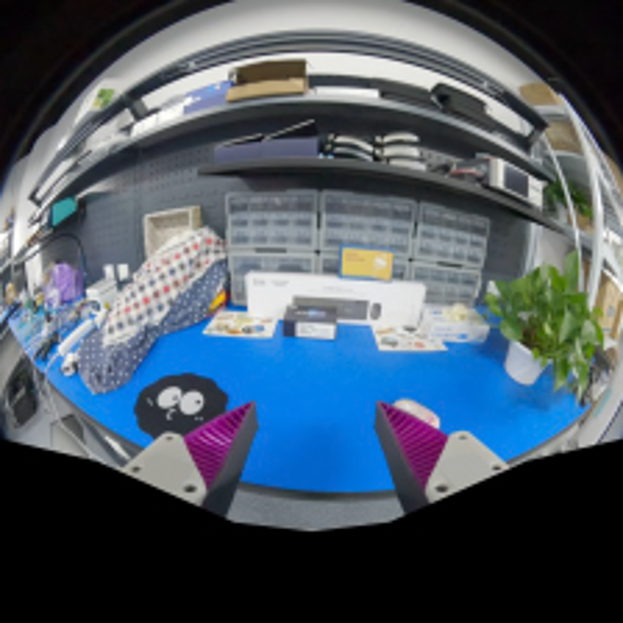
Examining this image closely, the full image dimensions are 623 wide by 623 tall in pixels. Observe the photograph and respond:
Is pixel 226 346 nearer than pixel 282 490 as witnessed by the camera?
No

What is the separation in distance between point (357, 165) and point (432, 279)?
0.447m

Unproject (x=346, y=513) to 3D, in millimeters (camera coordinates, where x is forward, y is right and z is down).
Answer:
(829, 161, 954)

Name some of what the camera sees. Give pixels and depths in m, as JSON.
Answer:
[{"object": "round black mat", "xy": [187, 404], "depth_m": 0.410}, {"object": "blue counter", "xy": [335, 390], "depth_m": 0.485}, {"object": "yellow label", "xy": [368, 265], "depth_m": 0.660}]

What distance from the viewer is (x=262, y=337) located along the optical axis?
660 millimetres

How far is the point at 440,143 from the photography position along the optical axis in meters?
0.646

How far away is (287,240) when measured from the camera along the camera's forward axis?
2.363ft

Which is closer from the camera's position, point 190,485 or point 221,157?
point 190,485

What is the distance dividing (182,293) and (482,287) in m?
1.171

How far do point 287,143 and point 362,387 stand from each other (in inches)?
24.54

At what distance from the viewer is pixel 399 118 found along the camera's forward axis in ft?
1.806

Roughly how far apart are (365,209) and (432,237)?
0.229m

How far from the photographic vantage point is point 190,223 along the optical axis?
77.6 cm

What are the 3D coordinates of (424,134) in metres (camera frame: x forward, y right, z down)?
(0.642, 0.413, -0.648)

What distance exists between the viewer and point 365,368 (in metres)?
0.553

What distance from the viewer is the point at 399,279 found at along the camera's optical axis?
736 mm

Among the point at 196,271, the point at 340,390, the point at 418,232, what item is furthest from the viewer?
the point at 196,271

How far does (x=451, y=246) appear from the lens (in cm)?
67.3
